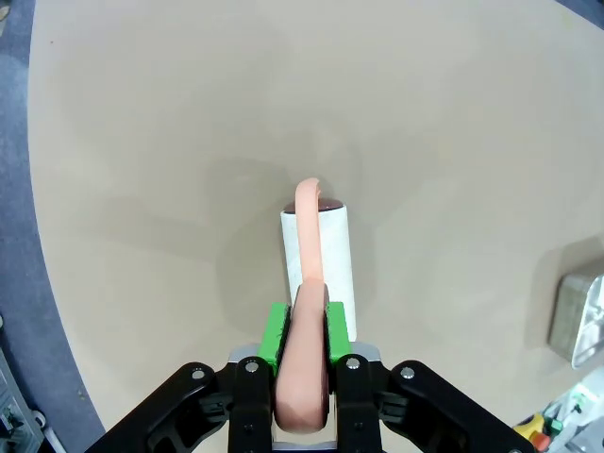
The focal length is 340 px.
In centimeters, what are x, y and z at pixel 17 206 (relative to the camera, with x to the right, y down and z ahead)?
(-101.8, -9.3, 92.7)

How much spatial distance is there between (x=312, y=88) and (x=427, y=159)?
0.363ft

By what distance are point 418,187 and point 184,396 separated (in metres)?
0.238

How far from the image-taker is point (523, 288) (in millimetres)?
324

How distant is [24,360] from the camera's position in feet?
3.314

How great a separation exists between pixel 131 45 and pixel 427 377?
264 millimetres

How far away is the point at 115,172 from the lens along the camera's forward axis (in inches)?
8.44

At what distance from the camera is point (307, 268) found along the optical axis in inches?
7.13

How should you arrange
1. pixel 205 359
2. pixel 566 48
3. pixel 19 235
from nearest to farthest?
pixel 205 359 → pixel 566 48 → pixel 19 235

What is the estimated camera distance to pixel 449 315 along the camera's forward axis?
0.301 meters

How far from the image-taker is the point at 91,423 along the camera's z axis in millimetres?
1120

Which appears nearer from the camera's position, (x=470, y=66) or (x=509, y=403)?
(x=470, y=66)

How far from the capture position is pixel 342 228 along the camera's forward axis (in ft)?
0.688

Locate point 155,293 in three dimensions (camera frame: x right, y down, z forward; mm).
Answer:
(-108, 46, 235)

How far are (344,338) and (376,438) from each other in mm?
50

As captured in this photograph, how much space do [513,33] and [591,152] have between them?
19.9 cm

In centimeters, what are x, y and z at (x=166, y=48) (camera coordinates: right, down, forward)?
(-9.6, -13.1, 20.7)

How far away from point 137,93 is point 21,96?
3.824 feet

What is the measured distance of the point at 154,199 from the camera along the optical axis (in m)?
0.224

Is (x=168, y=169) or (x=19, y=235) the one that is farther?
(x=19, y=235)

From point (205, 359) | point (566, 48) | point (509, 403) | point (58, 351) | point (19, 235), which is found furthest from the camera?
point (58, 351)

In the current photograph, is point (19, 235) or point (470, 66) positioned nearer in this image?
point (470, 66)

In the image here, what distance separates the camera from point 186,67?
213mm
